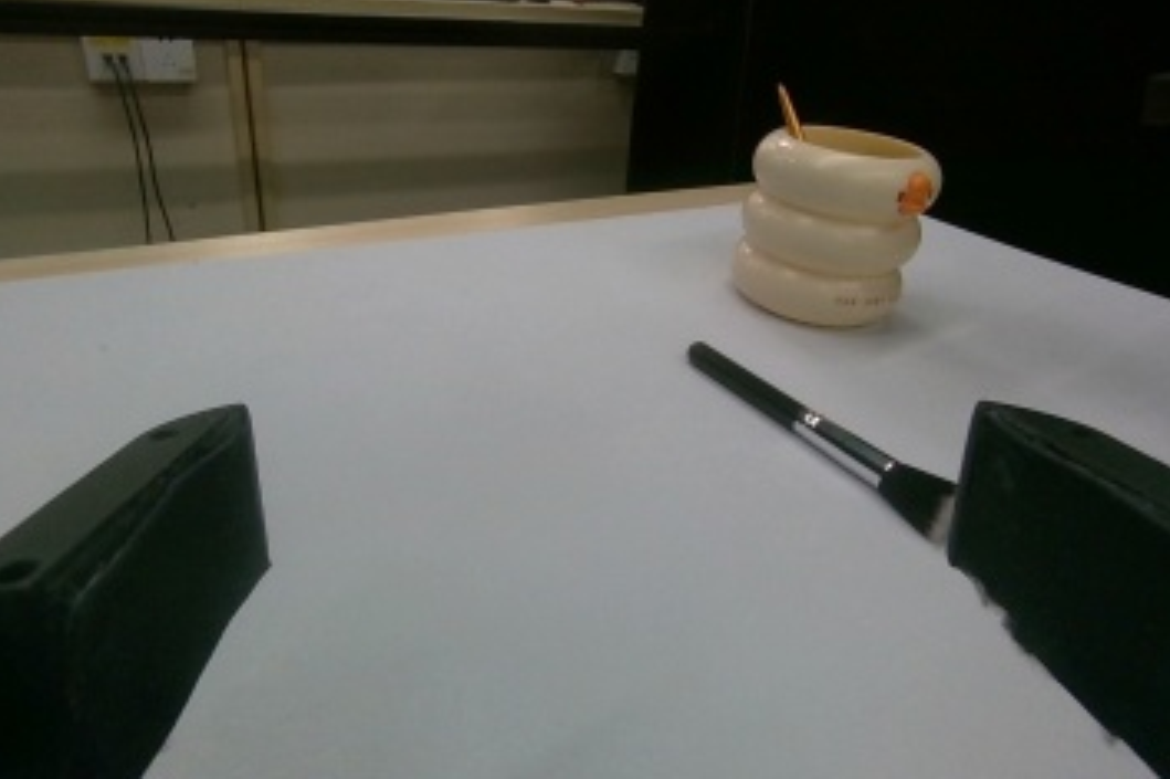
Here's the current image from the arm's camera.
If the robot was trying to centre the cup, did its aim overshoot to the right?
no
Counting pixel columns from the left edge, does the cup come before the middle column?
no
